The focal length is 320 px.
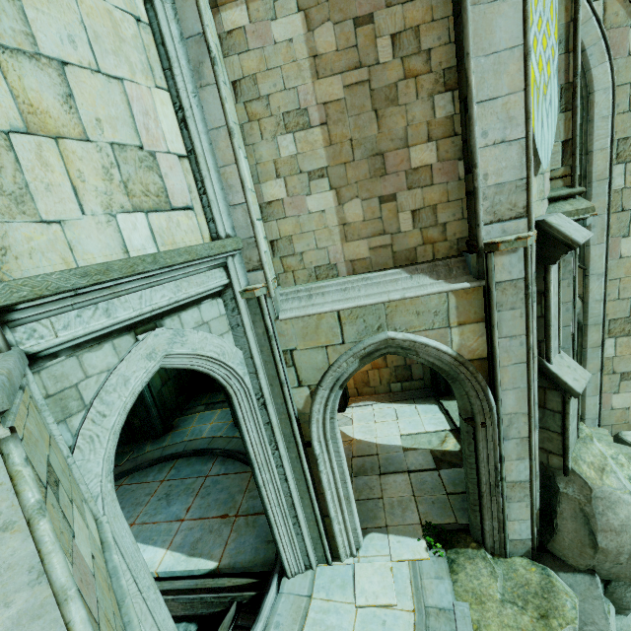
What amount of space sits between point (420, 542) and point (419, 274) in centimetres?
595

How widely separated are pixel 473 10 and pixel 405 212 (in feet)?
8.46

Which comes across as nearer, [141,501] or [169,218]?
[169,218]

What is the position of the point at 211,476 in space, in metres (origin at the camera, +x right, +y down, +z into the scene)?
(-3.44, 5.34, 10.45)

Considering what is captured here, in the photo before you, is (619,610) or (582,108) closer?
(619,610)

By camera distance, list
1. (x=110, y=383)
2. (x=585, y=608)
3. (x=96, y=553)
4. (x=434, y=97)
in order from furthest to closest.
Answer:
(x=585, y=608) → (x=434, y=97) → (x=110, y=383) → (x=96, y=553)

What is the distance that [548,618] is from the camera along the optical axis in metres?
5.39

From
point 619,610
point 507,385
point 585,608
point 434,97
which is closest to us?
point 434,97

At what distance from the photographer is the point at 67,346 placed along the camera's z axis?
324 centimetres

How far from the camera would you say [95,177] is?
3.58 meters

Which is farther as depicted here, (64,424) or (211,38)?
(211,38)

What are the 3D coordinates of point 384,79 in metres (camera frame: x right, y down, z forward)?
(1.04, -3.60, 4.81)

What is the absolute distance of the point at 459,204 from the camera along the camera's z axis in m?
5.22

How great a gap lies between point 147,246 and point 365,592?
291 inches

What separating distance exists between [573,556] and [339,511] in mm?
4492

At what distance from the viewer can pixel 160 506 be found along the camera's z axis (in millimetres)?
9656

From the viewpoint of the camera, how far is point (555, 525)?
20.1 ft

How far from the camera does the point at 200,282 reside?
4684mm

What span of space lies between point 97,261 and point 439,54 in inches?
216

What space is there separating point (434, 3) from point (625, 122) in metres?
8.05

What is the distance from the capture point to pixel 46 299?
2.94 m

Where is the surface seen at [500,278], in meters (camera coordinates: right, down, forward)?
(2.85, -0.57, 4.87)

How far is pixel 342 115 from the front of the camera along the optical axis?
500 cm
